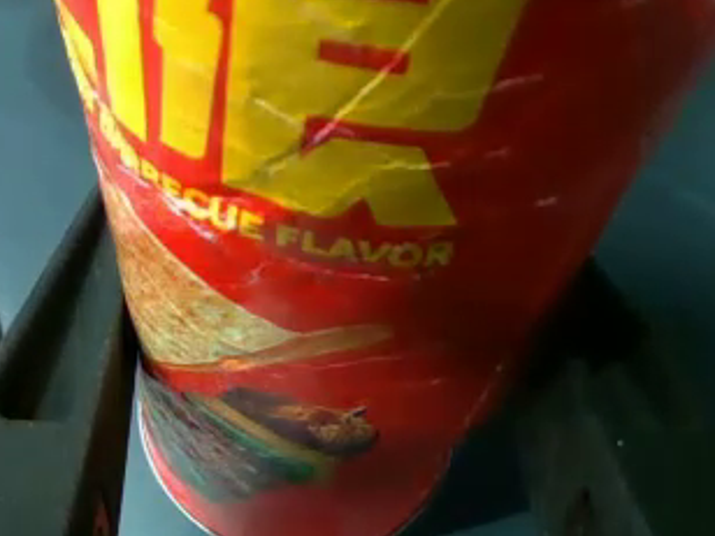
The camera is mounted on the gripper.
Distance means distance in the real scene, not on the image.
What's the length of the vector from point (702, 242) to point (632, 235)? 1.7 cm
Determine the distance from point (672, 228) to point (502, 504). 9.0 cm
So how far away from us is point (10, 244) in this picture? 19.3 cm
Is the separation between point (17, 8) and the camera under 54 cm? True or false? true
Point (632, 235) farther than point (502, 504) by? 4.1 cm
